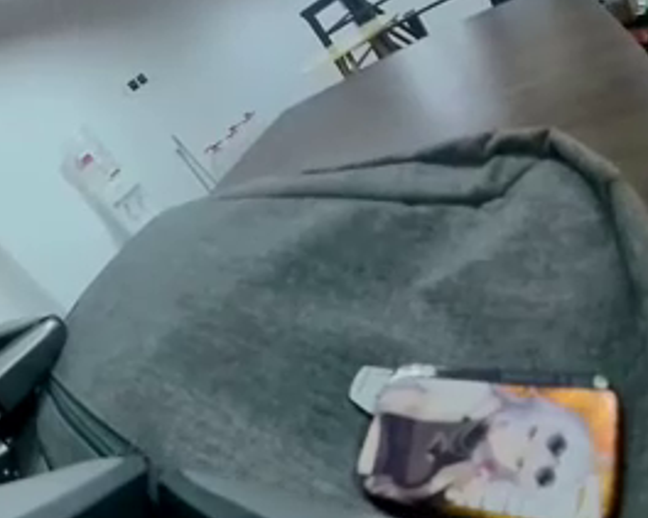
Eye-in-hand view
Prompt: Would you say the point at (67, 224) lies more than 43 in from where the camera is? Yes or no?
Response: yes

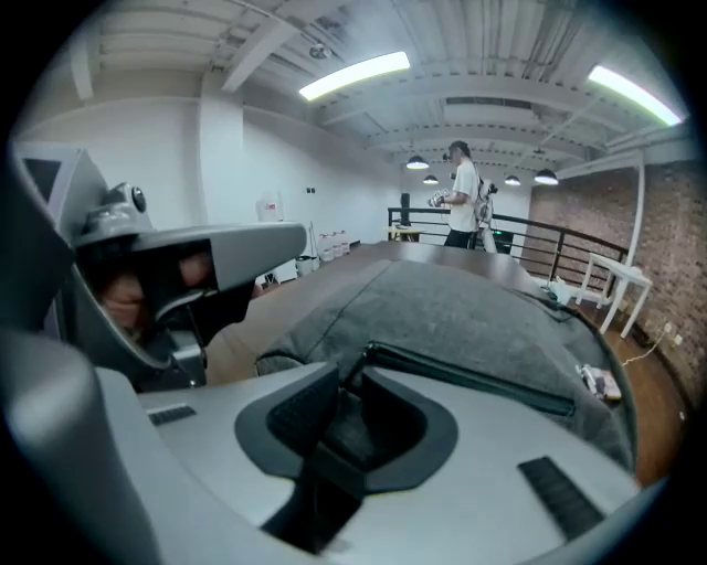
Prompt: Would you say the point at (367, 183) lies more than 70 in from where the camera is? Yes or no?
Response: yes

